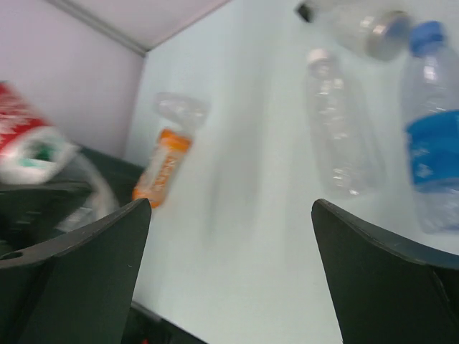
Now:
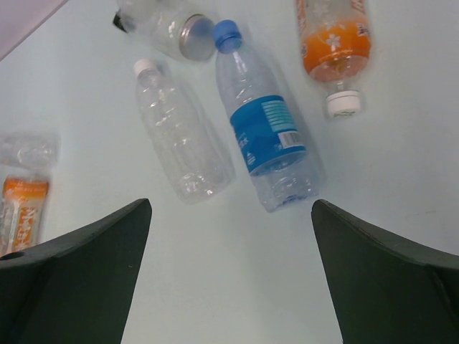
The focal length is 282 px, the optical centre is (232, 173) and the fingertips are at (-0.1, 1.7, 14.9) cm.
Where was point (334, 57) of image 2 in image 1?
out of view
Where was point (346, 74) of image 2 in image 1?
out of view
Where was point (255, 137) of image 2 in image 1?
[441, 151]
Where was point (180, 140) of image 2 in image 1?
[339, 133]
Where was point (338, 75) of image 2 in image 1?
out of view
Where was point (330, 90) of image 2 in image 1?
out of view
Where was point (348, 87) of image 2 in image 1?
out of view
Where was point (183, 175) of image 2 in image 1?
[334, 167]
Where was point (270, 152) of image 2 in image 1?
[454, 170]
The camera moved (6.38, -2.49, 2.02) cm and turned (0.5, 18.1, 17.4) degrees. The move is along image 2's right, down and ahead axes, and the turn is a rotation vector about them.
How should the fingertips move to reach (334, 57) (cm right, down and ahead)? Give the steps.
Match in image 1: out of view, so can't triangulate
Depth ≈ 24.7 cm
Right of the camera ≈ 9.0 cm
Down from the camera ≈ -10.3 cm
From the fingertips = (right, down, depth) − fingertips = (9.0, -10.3, 24.7) − (-0.1, 1.7, 14.9) = (9.1, -12.0, 9.8) cm
Between the fingers? no
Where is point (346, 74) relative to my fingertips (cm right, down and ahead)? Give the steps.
Match in image 1: out of view, so can't triangulate
Depth ≈ 26.2 cm
Right of the camera = (x − centre x) × depth ÷ focal length = (346 − 232) × 26.2 ÷ 282 = 10.6 cm
Down from the camera = (y − centre y) × depth ÷ focal length = (74 − 173) × 26.2 ÷ 282 = -9.2 cm
From the fingertips = (right, down, depth) − fingertips = (10.6, -9.2, 26.2) − (-0.1, 1.7, 14.9) = (10.7, -10.9, 11.3) cm
Between the fingers? no
